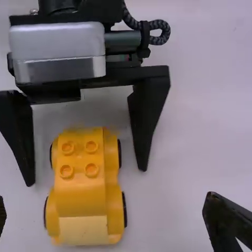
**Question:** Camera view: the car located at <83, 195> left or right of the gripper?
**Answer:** From what I can see, left.

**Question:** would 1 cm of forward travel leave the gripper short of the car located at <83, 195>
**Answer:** Yes

